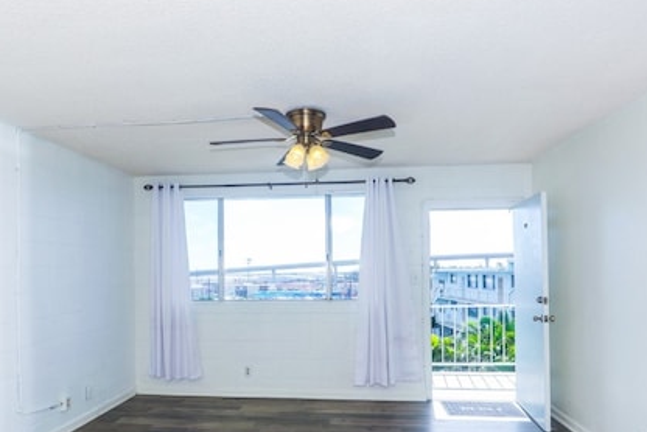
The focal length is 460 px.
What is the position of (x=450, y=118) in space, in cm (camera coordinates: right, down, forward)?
(85, -65, 326)

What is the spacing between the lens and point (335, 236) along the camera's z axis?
4812 mm

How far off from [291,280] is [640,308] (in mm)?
2946

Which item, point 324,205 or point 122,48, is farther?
point 324,205

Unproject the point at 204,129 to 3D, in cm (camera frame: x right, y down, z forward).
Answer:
(-86, -61, 333)

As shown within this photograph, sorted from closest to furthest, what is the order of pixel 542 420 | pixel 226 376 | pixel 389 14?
1. pixel 389 14
2. pixel 542 420
3. pixel 226 376

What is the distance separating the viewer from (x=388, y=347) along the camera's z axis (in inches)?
174

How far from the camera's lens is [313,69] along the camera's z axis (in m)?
2.39

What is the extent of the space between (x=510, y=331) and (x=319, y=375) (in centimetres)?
237

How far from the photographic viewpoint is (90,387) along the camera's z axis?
12.7 ft

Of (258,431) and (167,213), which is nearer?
(258,431)

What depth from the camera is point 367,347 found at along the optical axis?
4427mm

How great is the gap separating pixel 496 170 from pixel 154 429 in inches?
158

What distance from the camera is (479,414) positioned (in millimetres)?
4048

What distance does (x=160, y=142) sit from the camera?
11.9 feet

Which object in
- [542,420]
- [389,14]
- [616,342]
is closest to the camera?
[389,14]

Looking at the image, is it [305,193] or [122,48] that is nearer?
[122,48]

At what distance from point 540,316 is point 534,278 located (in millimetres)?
336

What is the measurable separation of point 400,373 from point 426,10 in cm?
347

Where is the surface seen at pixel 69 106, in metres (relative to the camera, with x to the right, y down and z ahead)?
(-1.57, -0.67, 2.82)

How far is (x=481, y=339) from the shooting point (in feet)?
17.8

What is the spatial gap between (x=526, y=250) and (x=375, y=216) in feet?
4.52

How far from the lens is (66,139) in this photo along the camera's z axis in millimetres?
3509
